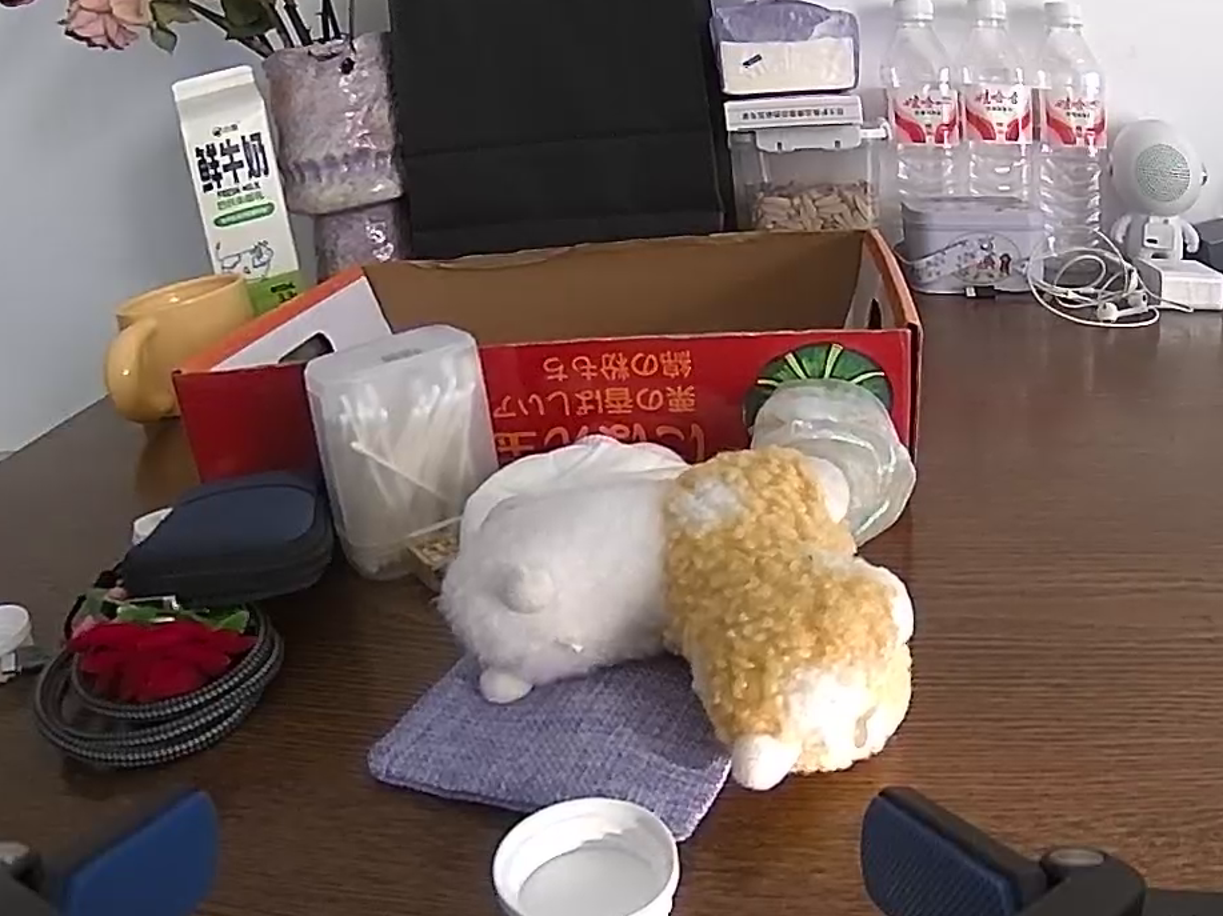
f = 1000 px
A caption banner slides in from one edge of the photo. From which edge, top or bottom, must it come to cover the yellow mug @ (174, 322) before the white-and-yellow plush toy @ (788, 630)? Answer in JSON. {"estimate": "top"}
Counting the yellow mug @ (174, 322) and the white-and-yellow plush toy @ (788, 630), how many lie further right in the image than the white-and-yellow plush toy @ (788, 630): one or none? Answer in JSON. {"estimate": "none"}
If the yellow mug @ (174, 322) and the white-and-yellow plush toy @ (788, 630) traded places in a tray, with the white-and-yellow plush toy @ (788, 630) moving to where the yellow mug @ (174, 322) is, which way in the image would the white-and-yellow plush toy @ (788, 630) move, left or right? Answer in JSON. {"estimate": "left"}
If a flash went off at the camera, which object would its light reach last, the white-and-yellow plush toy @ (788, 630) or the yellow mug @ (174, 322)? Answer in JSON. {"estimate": "the yellow mug"}
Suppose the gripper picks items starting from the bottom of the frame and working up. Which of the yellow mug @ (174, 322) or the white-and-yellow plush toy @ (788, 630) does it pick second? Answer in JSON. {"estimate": "the yellow mug"}
